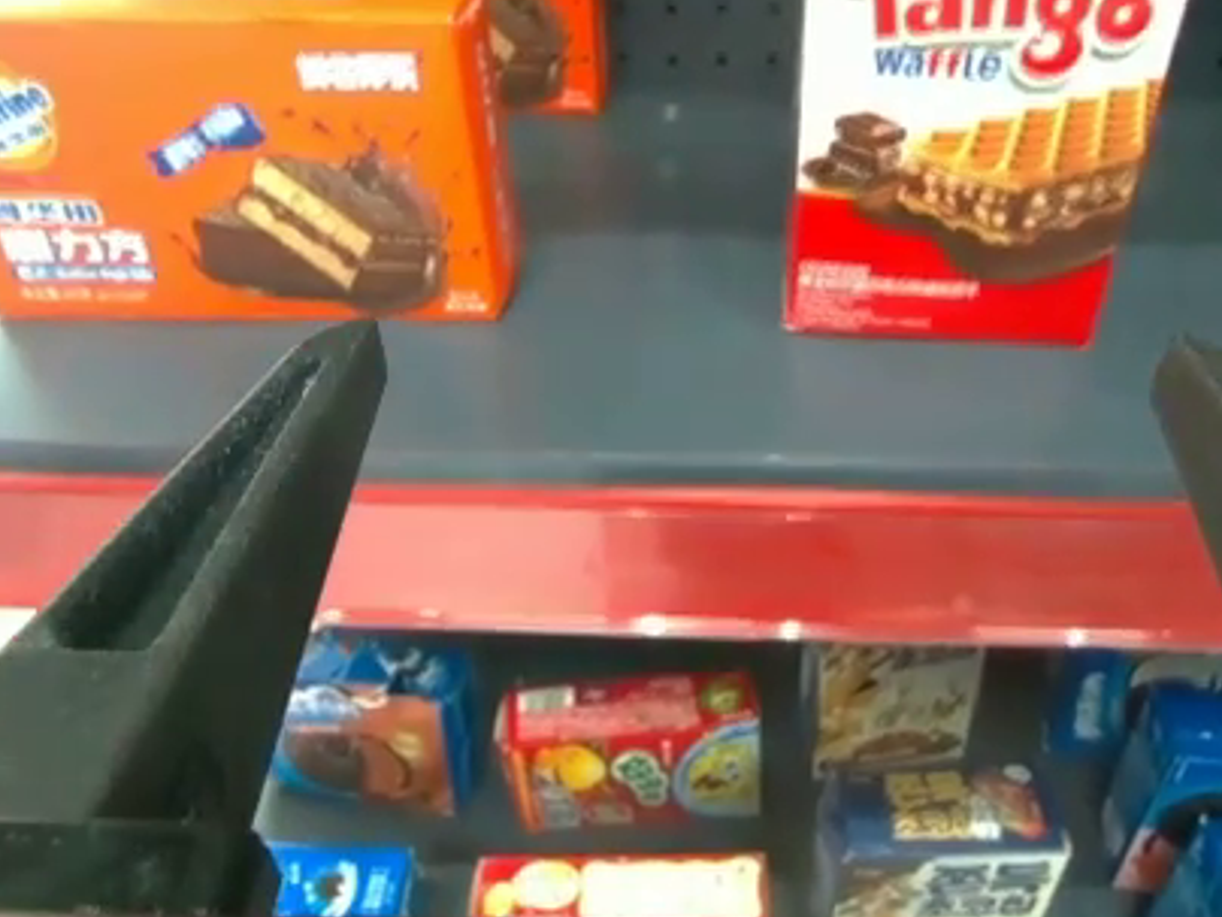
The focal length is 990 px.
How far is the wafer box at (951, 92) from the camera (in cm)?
27.2
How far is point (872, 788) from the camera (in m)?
0.49
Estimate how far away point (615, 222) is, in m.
0.39
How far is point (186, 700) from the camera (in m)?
0.08
